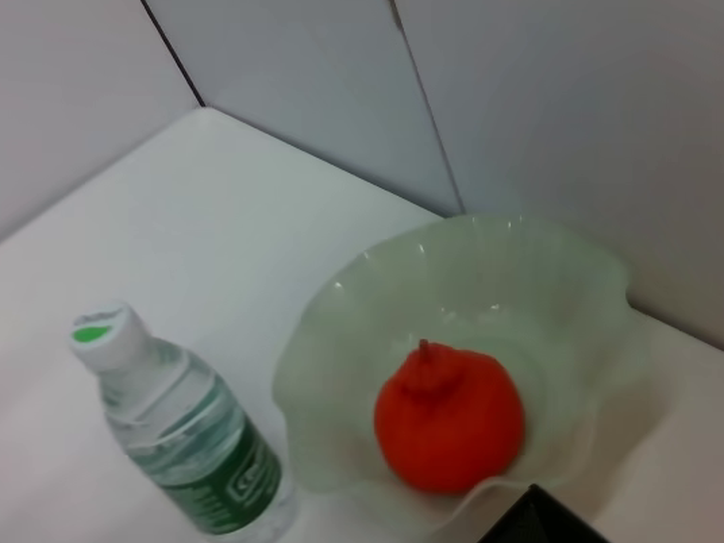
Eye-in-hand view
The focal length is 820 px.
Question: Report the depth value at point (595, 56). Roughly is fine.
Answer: 40cm

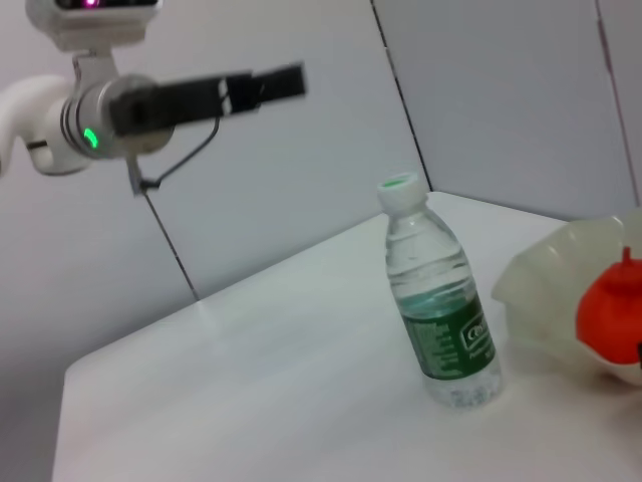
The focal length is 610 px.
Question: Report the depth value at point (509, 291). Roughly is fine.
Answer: 49cm

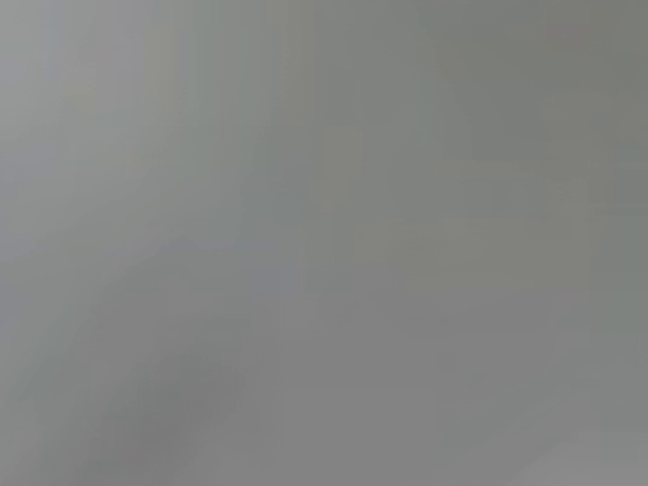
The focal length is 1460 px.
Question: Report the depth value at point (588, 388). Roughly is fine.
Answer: 28cm

